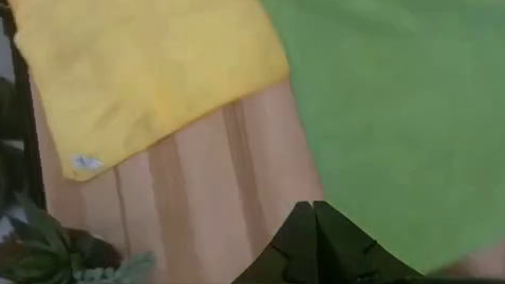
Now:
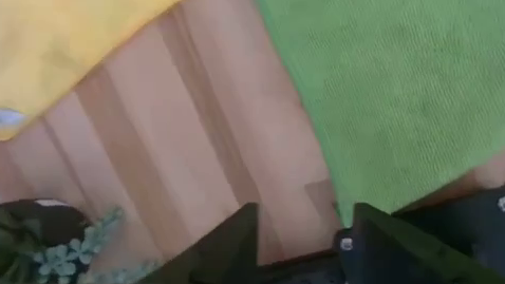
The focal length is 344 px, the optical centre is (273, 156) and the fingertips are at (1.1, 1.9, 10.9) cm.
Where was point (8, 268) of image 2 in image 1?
[55, 275]
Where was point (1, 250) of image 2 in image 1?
[56, 258]
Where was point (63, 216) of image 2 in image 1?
[106, 249]
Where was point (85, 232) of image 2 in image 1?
[120, 264]
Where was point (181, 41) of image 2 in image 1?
[236, 125]
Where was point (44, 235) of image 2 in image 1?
[89, 257]
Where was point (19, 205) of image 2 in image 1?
[75, 231]
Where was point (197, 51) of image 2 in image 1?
[246, 134]
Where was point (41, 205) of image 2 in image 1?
[92, 236]
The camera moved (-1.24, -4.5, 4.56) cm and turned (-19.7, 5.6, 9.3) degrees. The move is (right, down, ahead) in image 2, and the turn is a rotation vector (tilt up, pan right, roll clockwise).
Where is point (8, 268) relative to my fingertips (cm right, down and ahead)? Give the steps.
Same point in image 1: (55, 275)
Lens distortion: small
With the camera's turn undone = (55, 275) rotated by (19.7, -5.6, -9.3) degrees = (36, 192)
Disparity in y = 192 - 268 = -76 px
Pixels from centre = 192 - 156 = 36 px
Depth = (focal length * move down - pixels from centre * move ahead) / disparity = (344 * (-4.5) - 36 * 4.56) / (-76) = (-1548 - 164.16) / (-76) = -1712.16 / (-76) = 22.5 cm
Right of the camera ~ -17.6 cm
Down from the camera ~ 7.4 cm
From the fingertips = (right, down, depth) - fingertips = (-17.6, 7.4, 22.5) - (1.1, 1.9, 10.9) = (-18.7, 5.5, 11.6) cm
Between the fingers? no
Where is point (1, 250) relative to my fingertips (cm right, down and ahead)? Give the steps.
Same point in image 1: (56, 258)
Lens distortion: small
With the camera's turn undone = (56, 258) rotated by (19.7, -5.6, -9.3) degrees = (31, 176)
Disparity in y = 176 - 250 = -74 px
Pixels from centre = 176 - 156 = 20 px
Depth = (focal length * move down - pixels from centre * move ahead) / disparity = (344 * (-4.5) - 20 * 4.56) / (-74) = (-1548 - 91.2) / (-74) = -1639.2 / (-74) = 22.2 cm
Right of the camera ~ -17.8 cm
Down from the camera ~ 6.1 cm
From the fingertips = (right, down, depth) - fingertips = (-17.8, 6.1, 22.2) - (1.1, 1.9, 10.9) = (-18.9, 4.2, 11.3) cm
Between the fingers? no
